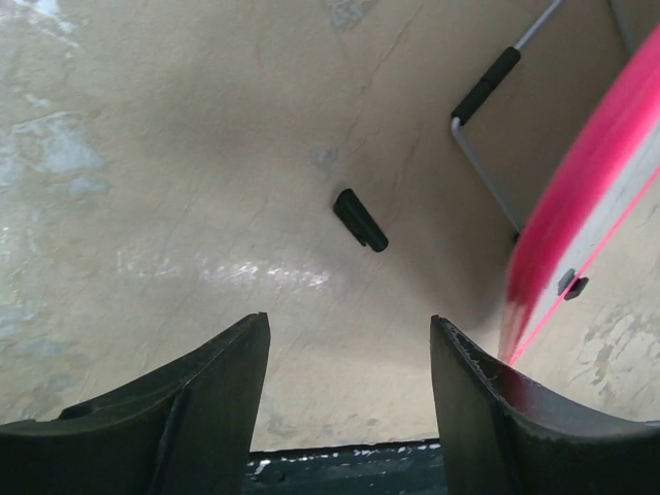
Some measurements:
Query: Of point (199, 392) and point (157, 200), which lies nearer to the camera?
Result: point (199, 392)
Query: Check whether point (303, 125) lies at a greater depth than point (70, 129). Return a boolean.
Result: true
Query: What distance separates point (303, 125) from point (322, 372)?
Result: 149 mm
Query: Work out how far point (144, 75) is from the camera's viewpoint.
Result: 187 mm
